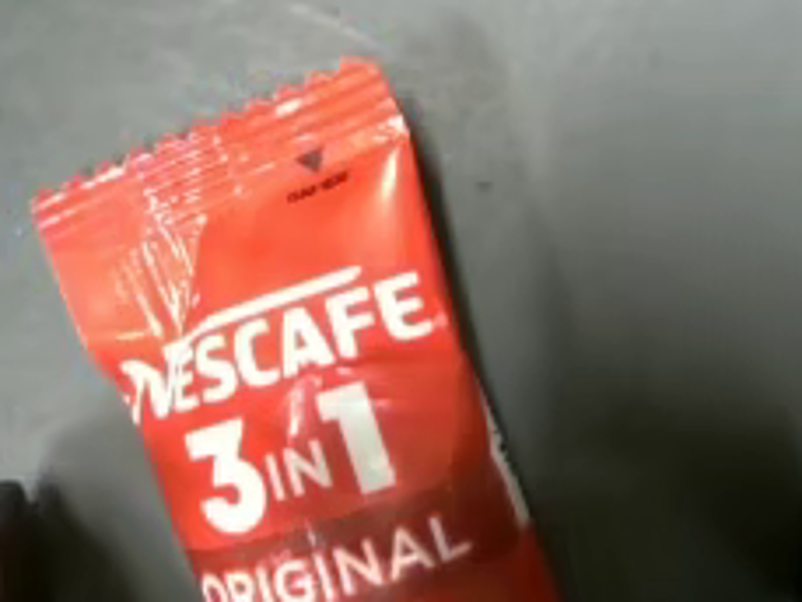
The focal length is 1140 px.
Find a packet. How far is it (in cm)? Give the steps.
Location: (246, 243)
Edge pixels: (176, 524), (485, 411)
Size in the image = √((485 − 176)² + (524 − 411)²) = 329 px
Real size ≈ 2.7 cm
Depth = focal length × real size ÷ size in the image = 1140 × 2.7 ÷ 329 = 9.4 cm
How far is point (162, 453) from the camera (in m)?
0.094
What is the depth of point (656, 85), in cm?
9.9
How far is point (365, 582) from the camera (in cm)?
8.9
